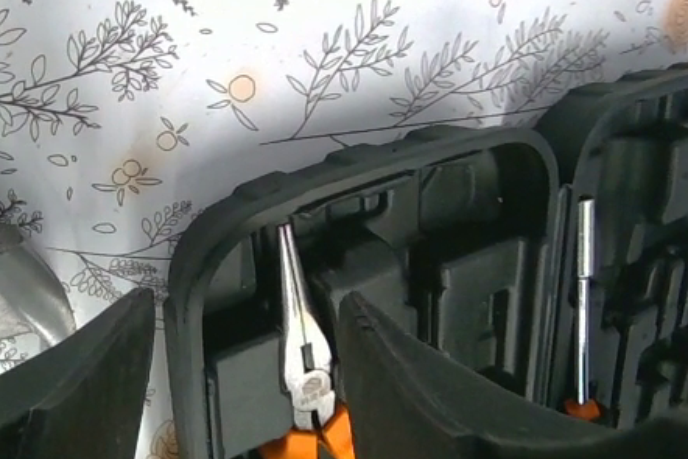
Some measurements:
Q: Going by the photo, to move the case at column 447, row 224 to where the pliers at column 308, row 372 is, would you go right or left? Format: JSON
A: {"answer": "left"}
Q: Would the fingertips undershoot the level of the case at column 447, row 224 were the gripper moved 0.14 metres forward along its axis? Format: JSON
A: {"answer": false}
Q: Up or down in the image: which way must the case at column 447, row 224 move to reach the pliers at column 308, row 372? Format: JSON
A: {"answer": "down"}
